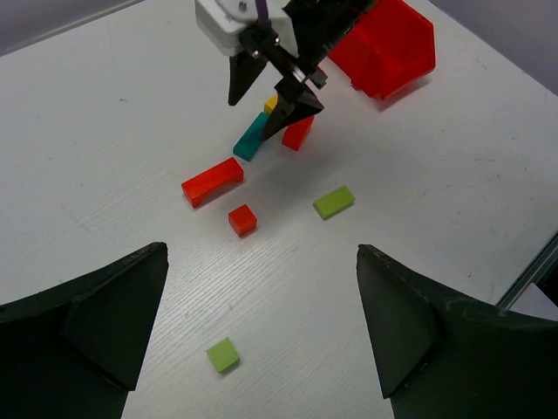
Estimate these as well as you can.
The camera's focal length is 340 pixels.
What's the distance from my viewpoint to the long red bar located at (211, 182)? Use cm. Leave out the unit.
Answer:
41.8
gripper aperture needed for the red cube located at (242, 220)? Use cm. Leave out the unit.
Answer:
2.9
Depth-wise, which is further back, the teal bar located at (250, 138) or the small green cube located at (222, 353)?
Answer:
teal bar
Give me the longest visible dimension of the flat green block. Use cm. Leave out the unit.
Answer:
5.4
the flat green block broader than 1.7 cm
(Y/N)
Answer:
Y
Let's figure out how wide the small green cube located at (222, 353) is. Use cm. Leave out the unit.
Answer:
2.6
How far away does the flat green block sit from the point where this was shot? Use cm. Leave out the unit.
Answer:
44.0
